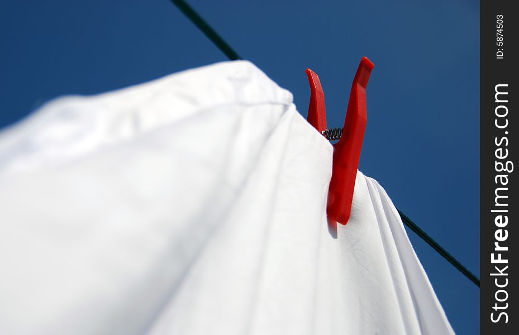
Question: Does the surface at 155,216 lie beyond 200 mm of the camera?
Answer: no

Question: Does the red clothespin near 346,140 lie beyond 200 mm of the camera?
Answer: no

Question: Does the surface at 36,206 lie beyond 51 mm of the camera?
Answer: yes

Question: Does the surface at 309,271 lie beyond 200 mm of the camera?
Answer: no

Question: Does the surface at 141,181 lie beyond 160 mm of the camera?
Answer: no

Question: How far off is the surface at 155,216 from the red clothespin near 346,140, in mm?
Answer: 92 mm

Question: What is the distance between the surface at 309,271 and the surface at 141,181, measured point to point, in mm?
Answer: 62 mm

